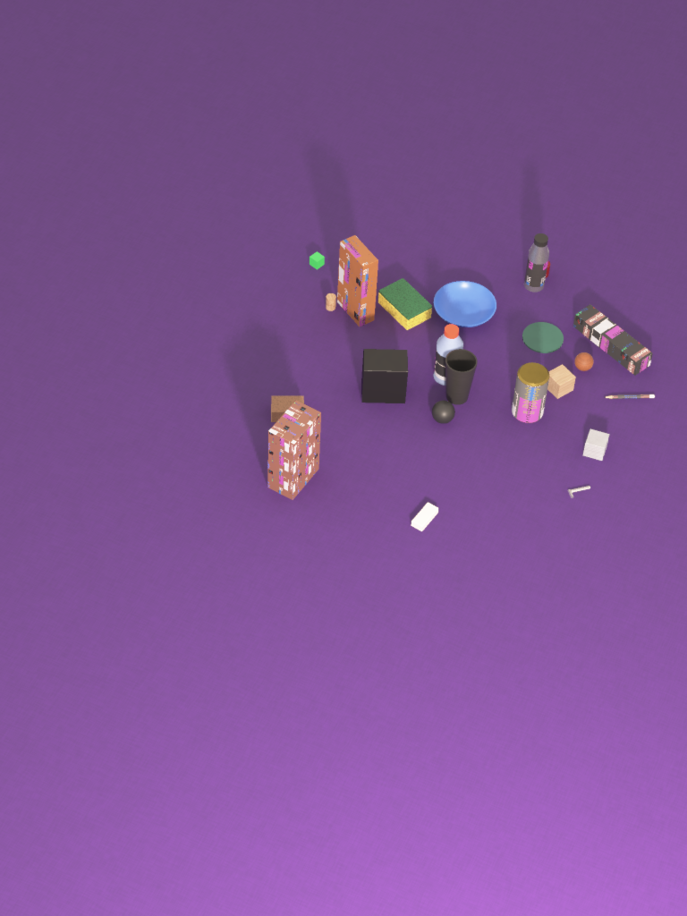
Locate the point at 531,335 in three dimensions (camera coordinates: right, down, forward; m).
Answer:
(0.406, -0.263, 4.276)

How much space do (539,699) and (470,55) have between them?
1.88 metres

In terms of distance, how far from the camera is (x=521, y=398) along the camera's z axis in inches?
160.12

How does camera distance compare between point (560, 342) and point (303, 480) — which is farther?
point (560, 342)

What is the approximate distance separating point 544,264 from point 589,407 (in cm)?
35.8

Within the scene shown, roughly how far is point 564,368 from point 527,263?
11.55 inches

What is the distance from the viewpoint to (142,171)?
180.01 inches

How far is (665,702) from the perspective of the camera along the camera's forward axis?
3690 millimetres

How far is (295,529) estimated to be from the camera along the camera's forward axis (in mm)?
3920

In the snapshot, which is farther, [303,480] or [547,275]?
[547,275]

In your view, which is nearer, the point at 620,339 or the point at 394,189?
the point at 620,339

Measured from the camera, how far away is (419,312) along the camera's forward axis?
4.26m

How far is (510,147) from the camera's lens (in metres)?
4.67

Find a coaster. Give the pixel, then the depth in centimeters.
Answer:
(542, 337), 427.4 centimeters

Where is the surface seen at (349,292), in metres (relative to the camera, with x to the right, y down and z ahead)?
(0.012, -0.356, 4.250)

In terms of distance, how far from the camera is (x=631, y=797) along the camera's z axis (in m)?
3.56

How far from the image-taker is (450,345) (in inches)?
161.30

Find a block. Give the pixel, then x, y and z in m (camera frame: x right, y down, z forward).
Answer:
(424, 516), at (0.161, 0.116, 3.929)

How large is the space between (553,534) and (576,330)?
56.8 cm
